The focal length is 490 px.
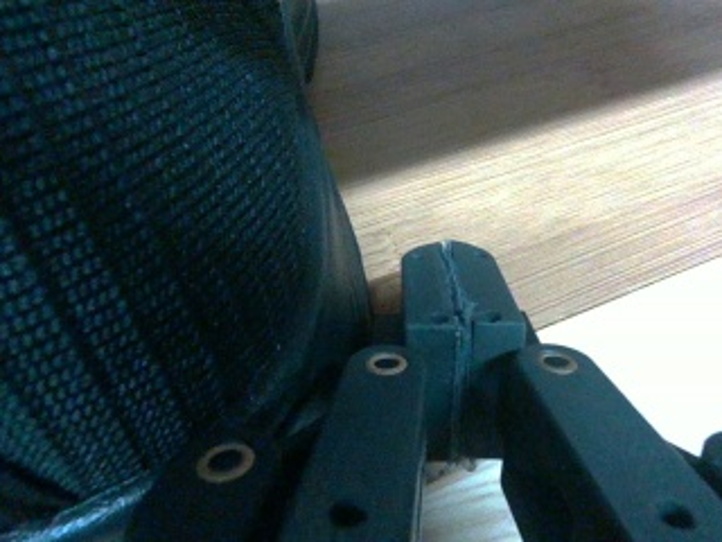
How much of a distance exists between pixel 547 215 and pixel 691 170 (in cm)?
4.7

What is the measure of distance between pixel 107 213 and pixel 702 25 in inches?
8.27

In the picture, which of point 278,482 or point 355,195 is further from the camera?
point 355,195

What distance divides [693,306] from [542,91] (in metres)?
0.083

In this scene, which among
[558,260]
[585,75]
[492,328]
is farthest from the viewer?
[585,75]

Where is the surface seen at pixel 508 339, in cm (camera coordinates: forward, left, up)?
(7.4, -2.3, -1.1)

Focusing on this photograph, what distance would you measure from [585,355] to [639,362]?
50 millimetres

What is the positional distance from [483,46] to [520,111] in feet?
0.118

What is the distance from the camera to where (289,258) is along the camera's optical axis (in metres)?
0.072

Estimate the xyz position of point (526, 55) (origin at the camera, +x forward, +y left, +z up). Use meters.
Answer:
(0.167, -0.058, 0.076)

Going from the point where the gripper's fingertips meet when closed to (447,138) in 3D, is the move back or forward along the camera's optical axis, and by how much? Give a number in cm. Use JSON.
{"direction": "forward", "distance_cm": 3.6}

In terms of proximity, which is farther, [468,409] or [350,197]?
[350,197]

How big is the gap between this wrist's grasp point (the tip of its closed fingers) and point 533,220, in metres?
0.039

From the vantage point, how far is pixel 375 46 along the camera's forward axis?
176 mm

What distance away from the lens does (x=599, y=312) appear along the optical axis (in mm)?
115

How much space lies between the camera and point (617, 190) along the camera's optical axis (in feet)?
0.435

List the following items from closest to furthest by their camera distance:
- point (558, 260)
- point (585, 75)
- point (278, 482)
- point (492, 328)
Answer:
point (278, 482) → point (492, 328) → point (558, 260) → point (585, 75)

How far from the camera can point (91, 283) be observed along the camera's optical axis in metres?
0.049

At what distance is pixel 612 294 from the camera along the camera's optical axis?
11.5 centimetres

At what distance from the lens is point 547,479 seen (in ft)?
0.192

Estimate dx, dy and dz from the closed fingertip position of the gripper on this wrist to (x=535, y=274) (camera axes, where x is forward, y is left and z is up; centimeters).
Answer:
(0.8, -2.6, 0.7)

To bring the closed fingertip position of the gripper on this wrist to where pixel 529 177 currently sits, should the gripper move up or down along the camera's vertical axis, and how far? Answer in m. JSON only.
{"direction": "up", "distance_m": 0.034}

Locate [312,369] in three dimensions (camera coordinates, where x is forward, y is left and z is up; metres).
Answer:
(0.072, 0.007, -0.014)

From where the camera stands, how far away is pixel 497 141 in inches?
5.74

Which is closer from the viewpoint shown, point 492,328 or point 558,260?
point 492,328

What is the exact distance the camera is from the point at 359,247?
0.423ft
